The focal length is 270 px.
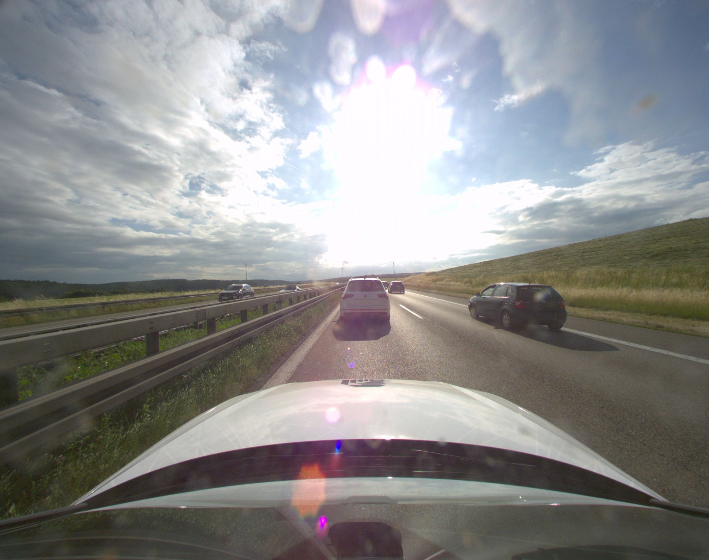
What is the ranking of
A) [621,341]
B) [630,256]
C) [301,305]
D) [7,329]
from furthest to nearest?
1. [630,256]
2. [7,329]
3. [301,305]
4. [621,341]

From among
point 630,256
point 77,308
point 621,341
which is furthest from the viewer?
point 630,256

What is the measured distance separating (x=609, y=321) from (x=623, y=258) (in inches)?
1661

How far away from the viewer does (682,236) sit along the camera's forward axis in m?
47.3

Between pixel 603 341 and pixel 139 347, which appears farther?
pixel 603 341

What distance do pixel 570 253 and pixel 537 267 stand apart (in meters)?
19.5

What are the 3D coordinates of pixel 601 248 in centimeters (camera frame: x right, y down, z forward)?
(5413, -656, 5927)

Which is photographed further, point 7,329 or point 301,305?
point 7,329

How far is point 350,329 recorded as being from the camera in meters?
8.49

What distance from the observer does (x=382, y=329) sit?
8423 millimetres

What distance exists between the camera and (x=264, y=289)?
44.6 meters

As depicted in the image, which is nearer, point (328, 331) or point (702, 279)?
point (328, 331)

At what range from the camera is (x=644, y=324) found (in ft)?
29.3

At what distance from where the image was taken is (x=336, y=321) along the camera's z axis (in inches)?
401

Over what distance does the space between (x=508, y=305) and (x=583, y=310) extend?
868 centimetres

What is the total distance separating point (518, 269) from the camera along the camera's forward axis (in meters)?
59.3

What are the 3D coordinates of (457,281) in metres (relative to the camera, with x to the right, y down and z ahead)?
(20.74, 0.66, 55.93)

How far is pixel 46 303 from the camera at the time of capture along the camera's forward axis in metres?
13.8

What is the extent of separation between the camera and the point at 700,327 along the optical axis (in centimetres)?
813

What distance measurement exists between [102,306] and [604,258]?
205 feet

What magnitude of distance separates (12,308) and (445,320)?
69.1 ft

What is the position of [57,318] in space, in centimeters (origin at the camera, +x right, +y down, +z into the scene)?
(-1590, 206, 1396)

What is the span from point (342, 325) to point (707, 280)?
2578 centimetres
